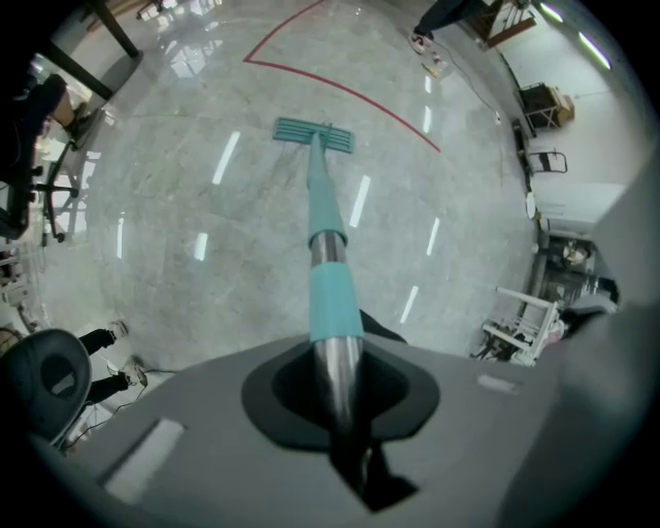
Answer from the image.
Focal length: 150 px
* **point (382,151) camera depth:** 62.7 centimeters
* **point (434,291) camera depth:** 88.7 centimeters
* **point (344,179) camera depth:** 60.7 centimeters
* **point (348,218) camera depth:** 64.0 centimeters
